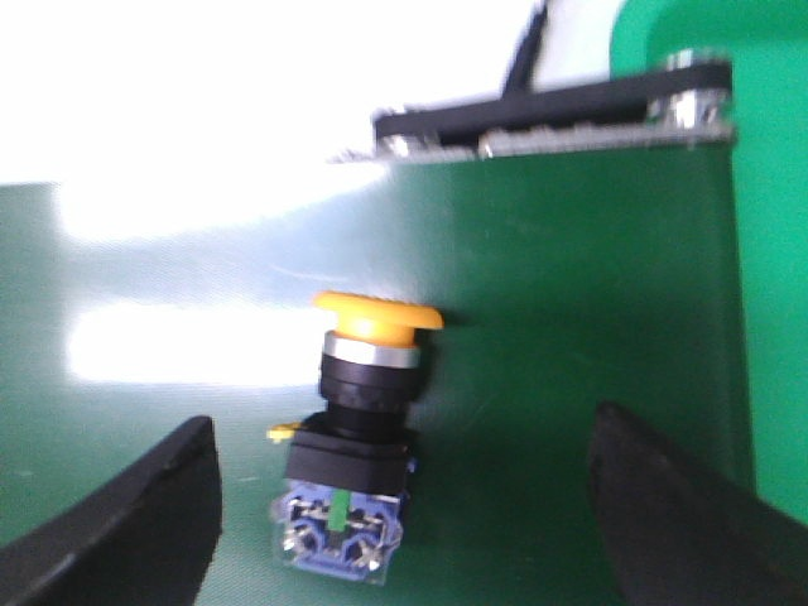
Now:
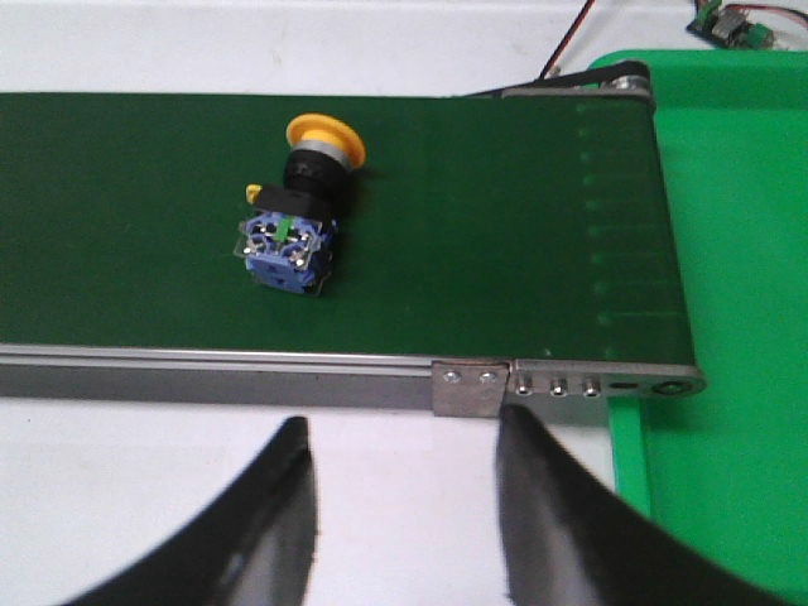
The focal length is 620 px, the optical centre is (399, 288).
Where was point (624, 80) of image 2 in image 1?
[692, 100]
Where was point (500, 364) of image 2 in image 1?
out of view
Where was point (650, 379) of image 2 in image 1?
out of view
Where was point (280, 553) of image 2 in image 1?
on the gripper
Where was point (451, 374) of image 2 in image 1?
out of view
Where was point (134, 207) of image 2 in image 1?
out of view
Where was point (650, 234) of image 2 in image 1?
[721, 417]
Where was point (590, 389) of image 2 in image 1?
out of view
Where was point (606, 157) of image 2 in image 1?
[657, 271]
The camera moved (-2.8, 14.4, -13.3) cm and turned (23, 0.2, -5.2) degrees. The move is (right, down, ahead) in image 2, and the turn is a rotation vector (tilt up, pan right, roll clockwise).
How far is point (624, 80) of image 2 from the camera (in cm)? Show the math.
Same point in image 1: (692, 100)
Lens distortion: small
With the camera's turn undone = (692, 100) rotated by (-23, -0.2, 5.2) degrees = (685, 381)
Parallax in y = 381 - 80 = 301 px
Pixels from centre = 381 - 288 = 93 px
Depth = (focal length * move down - pixels from centre * move ahead) / parallax = (620 * 14.4 - 93 * (-13.3)) / 301 = (8928 - (-1236.9)) / 301 = 10164.9 / 301 = 33.8 cm
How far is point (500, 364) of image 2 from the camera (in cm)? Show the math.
Same point in image 1: out of view, so can't triangulate
Estimated depth ~ 26.6 cm
